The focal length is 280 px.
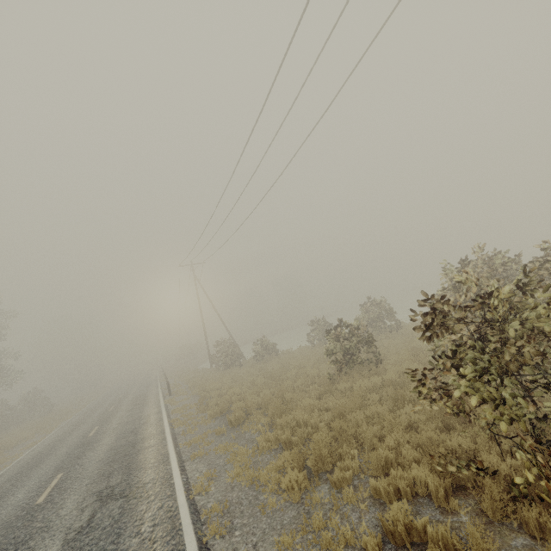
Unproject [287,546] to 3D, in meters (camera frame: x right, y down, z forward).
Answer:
(0.18, 4.20, 4.27)

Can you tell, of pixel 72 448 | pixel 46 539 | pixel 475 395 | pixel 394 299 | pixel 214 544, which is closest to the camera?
pixel 475 395

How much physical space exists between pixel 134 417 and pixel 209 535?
13701mm

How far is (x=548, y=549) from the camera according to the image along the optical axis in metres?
3.18

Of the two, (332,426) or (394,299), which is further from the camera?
(394,299)

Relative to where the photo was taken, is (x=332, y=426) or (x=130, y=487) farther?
(x=130, y=487)

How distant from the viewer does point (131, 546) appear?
197 inches

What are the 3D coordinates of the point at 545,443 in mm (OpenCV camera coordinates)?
(3999, 2494, 4082)

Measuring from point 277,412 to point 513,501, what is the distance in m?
6.10

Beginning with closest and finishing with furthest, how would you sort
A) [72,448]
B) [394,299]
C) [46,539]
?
[46,539]
[72,448]
[394,299]

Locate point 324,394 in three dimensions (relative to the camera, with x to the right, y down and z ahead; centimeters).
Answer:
(184, 450, 1041)

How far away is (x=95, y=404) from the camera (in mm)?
28750

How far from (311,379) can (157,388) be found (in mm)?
19783

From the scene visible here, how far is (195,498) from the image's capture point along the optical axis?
6266 mm

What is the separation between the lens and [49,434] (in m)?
20.2

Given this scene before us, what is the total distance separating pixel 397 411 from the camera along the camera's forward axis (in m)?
7.18

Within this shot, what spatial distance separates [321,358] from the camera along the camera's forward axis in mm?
16578

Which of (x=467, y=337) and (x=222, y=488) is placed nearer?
(x=467, y=337)

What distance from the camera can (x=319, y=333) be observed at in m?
22.1

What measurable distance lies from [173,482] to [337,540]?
4.77m

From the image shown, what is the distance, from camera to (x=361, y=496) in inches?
189

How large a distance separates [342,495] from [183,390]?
19052mm
